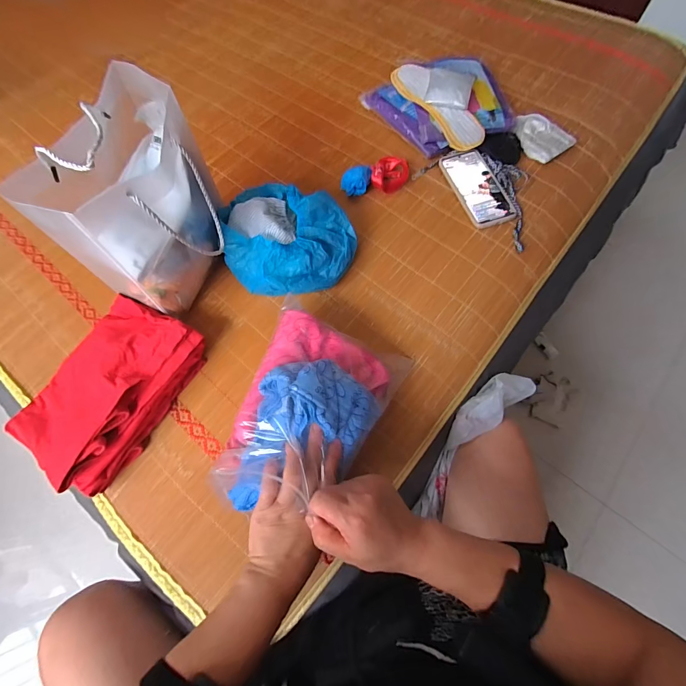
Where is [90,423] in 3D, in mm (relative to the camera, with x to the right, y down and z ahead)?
(-317, 101, 432)

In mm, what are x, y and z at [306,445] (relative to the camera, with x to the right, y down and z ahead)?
(-41, 113, 381)

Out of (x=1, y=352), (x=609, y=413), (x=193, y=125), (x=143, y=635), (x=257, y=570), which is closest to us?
(x=257, y=570)

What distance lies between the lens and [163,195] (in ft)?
1.229

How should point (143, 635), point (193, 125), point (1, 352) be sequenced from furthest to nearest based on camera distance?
point (193, 125) > point (1, 352) > point (143, 635)

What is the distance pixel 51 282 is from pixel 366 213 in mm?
557

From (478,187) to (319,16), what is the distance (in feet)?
2.236

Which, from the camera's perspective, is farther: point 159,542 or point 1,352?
point 1,352

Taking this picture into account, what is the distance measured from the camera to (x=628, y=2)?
128.2 centimetres

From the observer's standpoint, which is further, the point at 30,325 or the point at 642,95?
the point at 642,95

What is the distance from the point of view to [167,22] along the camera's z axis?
0.910 m

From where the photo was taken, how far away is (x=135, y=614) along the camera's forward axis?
16.69 inches

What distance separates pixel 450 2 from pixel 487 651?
134.5 centimetres

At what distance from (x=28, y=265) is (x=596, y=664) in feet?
2.984

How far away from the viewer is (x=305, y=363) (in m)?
0.422

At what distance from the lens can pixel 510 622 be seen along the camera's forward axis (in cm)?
30.0

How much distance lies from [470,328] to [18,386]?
70.1 centimetres

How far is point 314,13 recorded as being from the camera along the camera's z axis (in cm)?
88.6

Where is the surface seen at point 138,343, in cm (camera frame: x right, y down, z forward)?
(-28.6, 0.1, 48.2)

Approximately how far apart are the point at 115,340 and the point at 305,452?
0.319 meters

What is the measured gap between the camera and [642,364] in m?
1.348

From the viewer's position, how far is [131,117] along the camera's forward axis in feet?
1.432

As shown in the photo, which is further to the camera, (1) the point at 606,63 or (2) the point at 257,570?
(1) the point at 606,63
